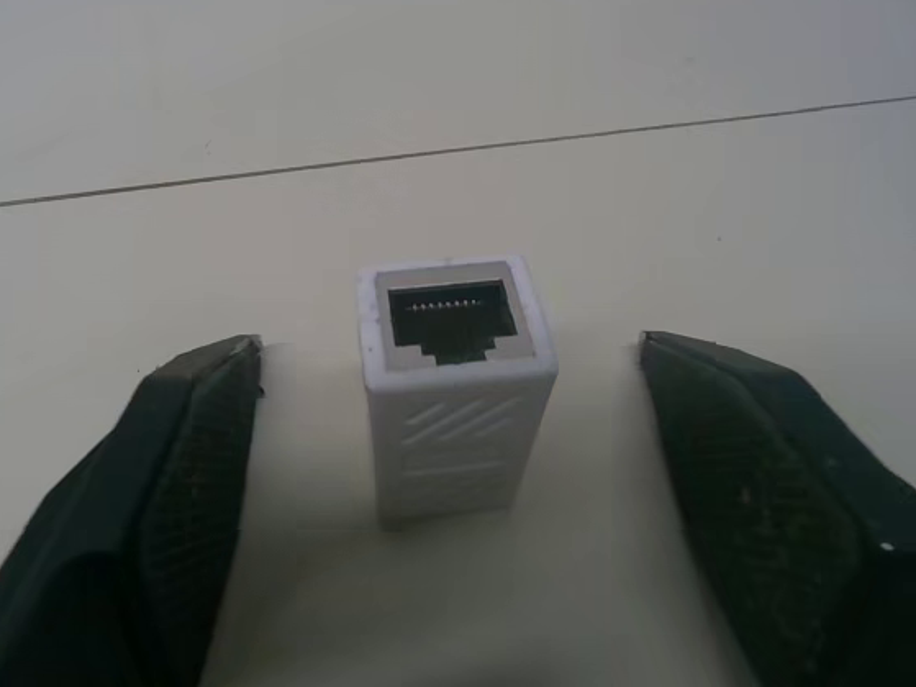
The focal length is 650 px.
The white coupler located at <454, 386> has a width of 2 centimeters.
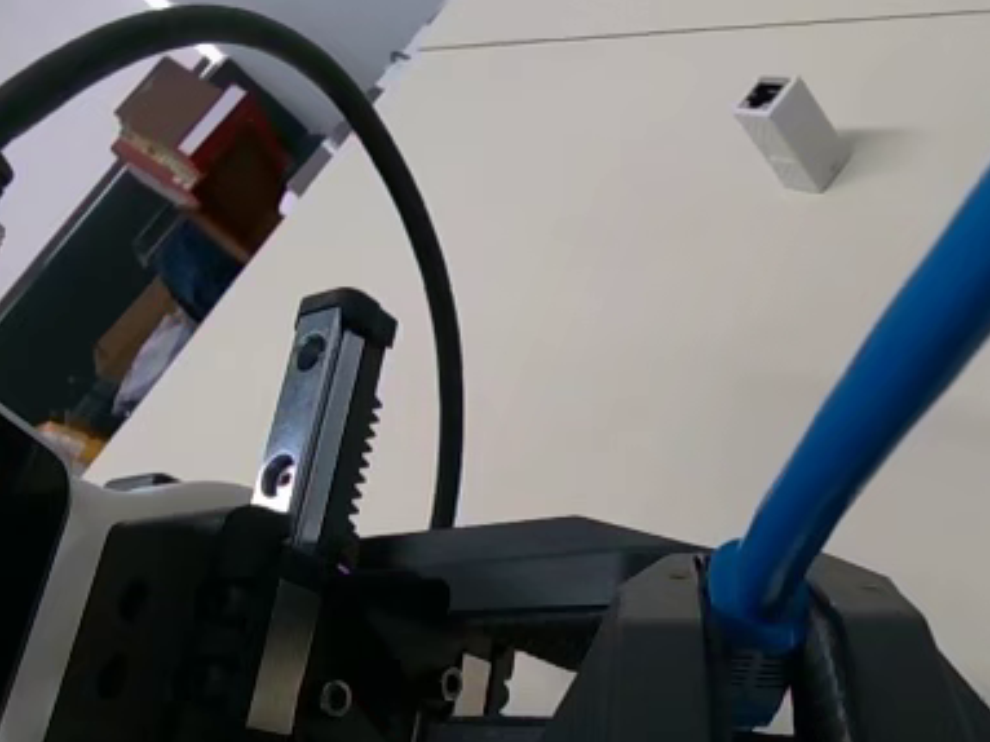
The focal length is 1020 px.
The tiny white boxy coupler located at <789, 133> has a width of 2 centimeters.
